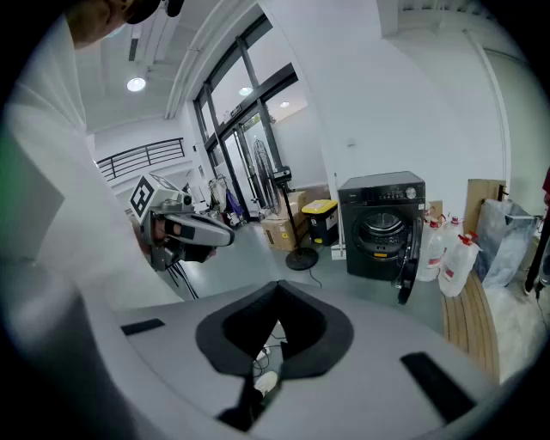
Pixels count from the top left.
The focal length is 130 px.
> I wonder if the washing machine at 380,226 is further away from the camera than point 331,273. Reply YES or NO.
NO
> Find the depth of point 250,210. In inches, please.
138.6 inches
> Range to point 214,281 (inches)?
66.3 inches
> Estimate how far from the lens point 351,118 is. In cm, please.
112.1 centimetres
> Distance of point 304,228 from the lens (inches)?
79.5 inches
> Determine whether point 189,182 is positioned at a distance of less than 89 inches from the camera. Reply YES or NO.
NO
